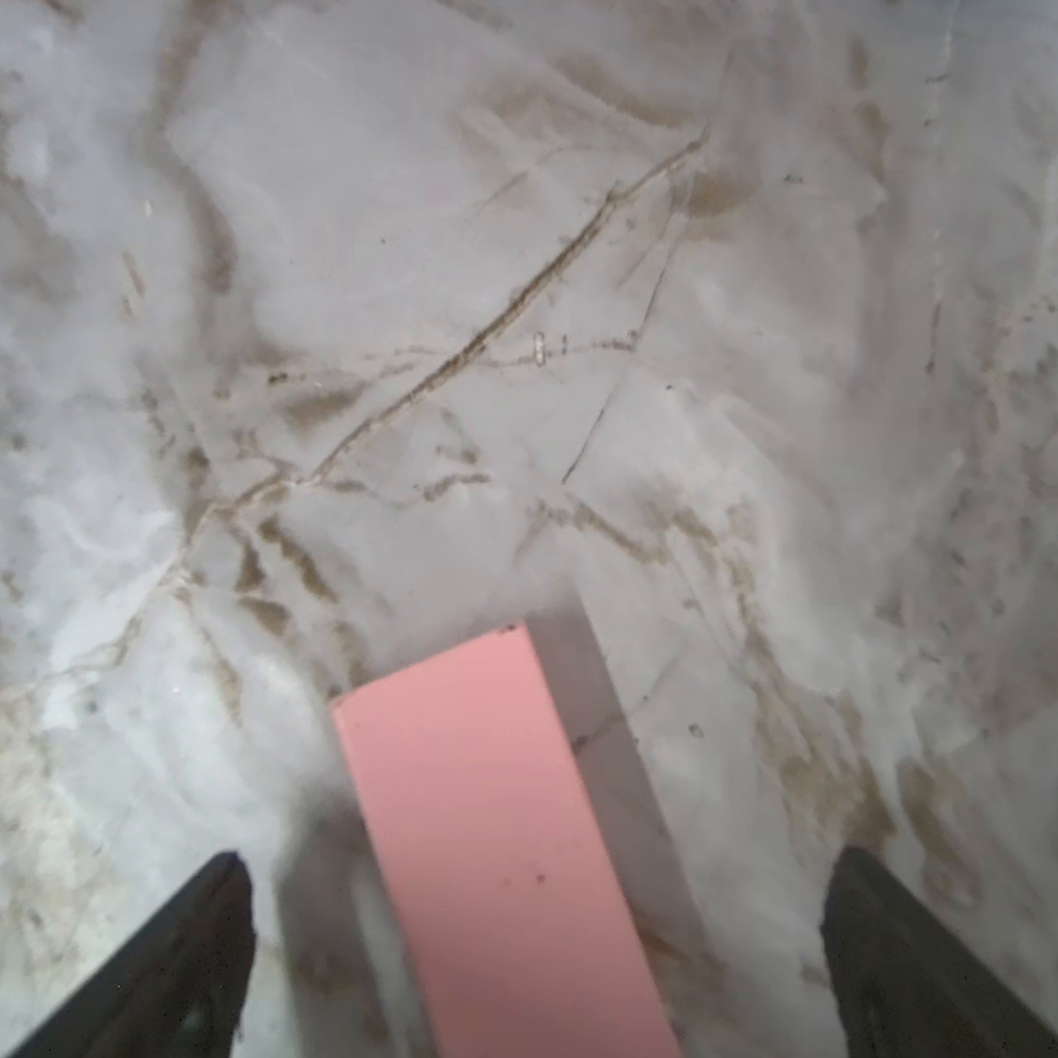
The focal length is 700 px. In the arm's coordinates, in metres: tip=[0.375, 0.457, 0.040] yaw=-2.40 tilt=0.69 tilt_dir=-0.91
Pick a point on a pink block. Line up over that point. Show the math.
Pink block: pixel (546, 1010)
Where the gripper would land: (532, 888)
Error right in the picture ≈ 0.001 m
Error up in the picture ≈ -0.015 m
Picture right, in the arm's axes = (cos(yaw), sin(yaw)) = (cos(-2.40), sin(-2.40)) = (-0.737, -0.675)
Picture up, in the arm's axes = (-sin(yaw), cos(yaw)) = (0.675, -0.737)
Move = error right × picture right + error up × picture up = 0.001 × (-0.737, -0.675) + (-0.015) × (0.675, -0.737) = (-0.011, 0.010) m
Goal = tip + move = (0.375, 0.457) + (-0.011, 0.010) = (0.364, 0.467) m
Length of the move = √((-0.011)² + 0.010²) = 0.015 m
Lined up already (within 0.02 m)? 0.015 < 0.02, so yes
